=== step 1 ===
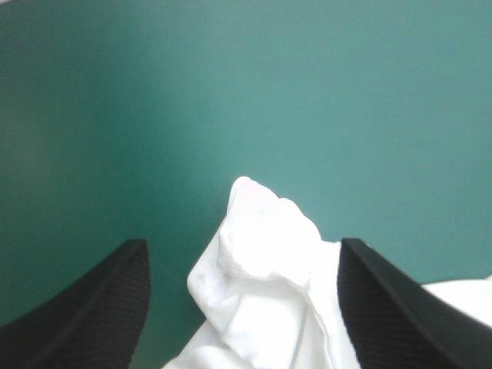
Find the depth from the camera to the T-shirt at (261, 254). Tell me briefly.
Maybe 23.2 cm.

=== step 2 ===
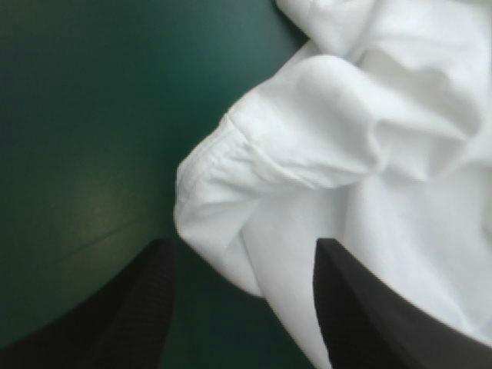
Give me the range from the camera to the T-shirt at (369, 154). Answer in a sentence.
The T-shirt at (369, 154) sits about 15.5 cm away.

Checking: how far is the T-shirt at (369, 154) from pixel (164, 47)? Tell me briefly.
9.8 cm

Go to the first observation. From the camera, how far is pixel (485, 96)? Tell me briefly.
Depth: 27.2 cm.

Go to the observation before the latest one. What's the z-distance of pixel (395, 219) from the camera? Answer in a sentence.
I'd estimate 26.1 cm.

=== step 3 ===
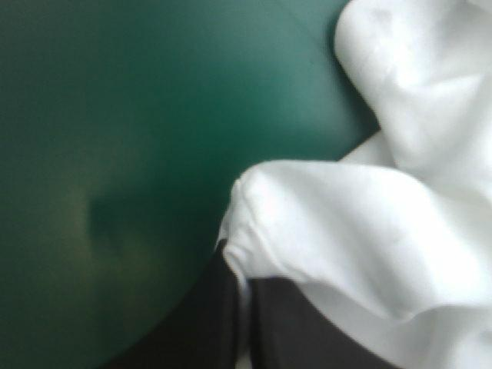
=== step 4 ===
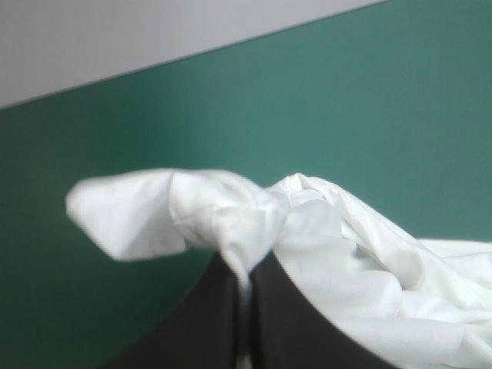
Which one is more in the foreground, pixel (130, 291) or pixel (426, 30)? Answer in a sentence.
Pixel (130, 291) is the nearer one.

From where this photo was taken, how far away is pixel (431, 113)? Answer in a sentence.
Pixel (431, 113) sits about 45.1 cm away.

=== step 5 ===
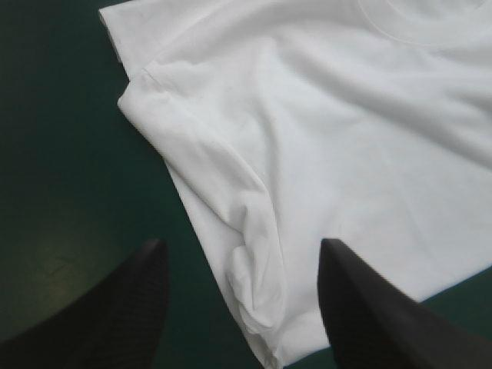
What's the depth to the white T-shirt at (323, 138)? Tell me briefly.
Roughly 30.4 cm.

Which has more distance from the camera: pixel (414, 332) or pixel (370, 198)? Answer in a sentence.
Pixel (370, 198) sits farther back.

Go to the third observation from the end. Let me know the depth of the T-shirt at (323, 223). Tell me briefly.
10.5 cm.

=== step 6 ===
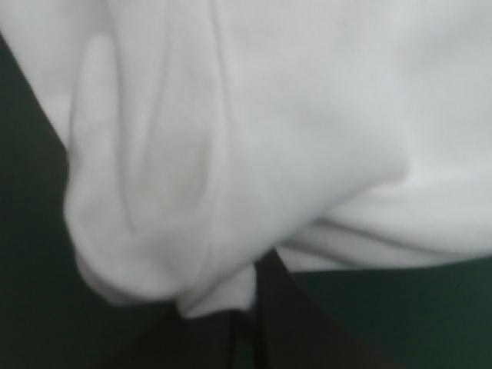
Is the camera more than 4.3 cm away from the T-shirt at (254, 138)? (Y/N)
Y

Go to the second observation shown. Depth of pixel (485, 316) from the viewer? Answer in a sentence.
The camera is 17.9 cm from pixel (485, 316).

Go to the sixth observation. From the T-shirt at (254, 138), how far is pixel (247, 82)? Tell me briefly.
Roughly 1.5 cm.

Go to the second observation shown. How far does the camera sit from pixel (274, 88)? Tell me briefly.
Estimated at 15.3 cm.

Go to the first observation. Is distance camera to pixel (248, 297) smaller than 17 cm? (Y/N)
N

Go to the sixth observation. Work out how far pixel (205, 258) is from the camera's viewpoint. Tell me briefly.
Close to 8.9 cm.

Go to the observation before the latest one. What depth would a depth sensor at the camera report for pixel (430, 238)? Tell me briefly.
Depth: 30.7 cm.

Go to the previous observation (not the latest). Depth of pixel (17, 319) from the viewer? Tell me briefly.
About 28.1 cm.

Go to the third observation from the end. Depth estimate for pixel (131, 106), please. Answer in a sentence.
I'd estimate 47.3 cm.

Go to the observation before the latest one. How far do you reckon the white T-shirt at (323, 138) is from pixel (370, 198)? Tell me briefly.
approx 6.1 cm

